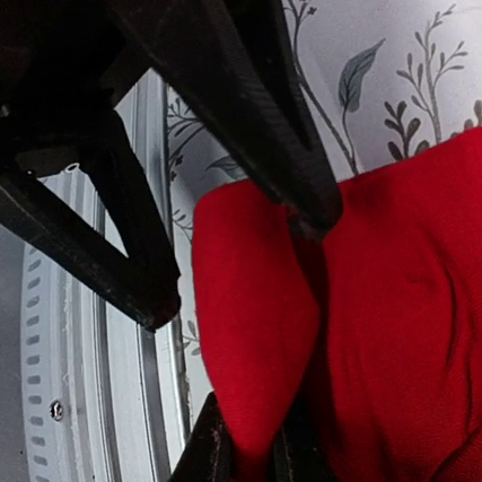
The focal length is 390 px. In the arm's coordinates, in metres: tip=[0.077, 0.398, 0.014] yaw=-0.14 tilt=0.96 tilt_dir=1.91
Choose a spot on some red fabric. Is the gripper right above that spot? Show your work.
Red fabric: pixel (440, 332)
Spot straight below the gripper: (252, 405)
Offset right in the picture ≈ 0.048 m
Offset up in the picture ≈ 0.015 m
Picture right, in the arm's axes = (cos(yaw), sin(yaw)) = (cos(-0.14), sin(-0.14)) = (0.990, -0.140)
Picture up, in the arm's axes = (-sin(yaw), cos(yaw)) = (0.140, 0.990)
Move = offset right · picture right + offset up · picture up = 0.048 · (0.990, -0.140) + 0.015 · (0.140, 0.990) = (0.050, 0.008) m
Goal = tip + move = (0.077, 0.398) + (0.050, 0.008) = (0.127, 0.406) m
Distance to move = √(0.050² + 0.008²) = 0.051 m
Lined up (within 0.02 m)? 0.051 ≥ 0.02, so no
